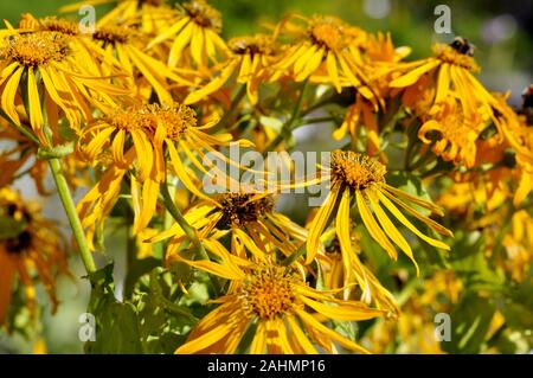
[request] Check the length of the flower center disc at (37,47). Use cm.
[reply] About 2.9cm
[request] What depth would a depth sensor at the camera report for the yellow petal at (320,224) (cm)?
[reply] About 52.3cm
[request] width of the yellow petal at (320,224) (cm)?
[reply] About 0.6cm
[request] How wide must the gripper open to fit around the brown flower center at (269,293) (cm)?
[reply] About 2.4cm
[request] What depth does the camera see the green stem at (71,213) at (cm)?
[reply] About 54.7cm
